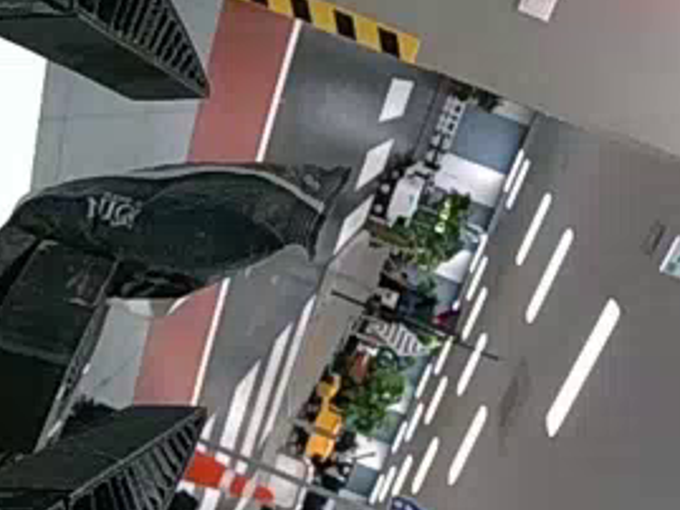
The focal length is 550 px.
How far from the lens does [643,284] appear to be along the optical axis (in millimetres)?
3762

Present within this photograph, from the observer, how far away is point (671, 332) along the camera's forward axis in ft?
10.168

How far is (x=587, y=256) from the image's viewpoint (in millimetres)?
5360

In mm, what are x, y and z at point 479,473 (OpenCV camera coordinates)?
(1650, 2594, 6315)

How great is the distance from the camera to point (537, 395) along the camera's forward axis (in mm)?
5262

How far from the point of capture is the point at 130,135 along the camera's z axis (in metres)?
2.029

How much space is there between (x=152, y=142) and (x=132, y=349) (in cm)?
102.6

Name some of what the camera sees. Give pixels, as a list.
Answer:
- packet [188, 228]

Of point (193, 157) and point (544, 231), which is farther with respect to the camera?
point (544, 231)

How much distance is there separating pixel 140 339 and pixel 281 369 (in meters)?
4.183

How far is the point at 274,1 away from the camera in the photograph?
2185 millimetres

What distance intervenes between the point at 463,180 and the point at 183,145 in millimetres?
12586

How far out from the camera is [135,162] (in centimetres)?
211.6

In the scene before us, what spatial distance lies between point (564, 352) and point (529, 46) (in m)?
3.715

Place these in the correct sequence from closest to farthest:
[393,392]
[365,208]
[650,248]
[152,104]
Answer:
[152,104] → [650,248] → [365,208] → [393,392]

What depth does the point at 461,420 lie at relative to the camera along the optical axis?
8.553 metres

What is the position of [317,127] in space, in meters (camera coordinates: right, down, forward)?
(-0.167, -1.015, 4.396)

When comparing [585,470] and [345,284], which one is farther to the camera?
[345,284]
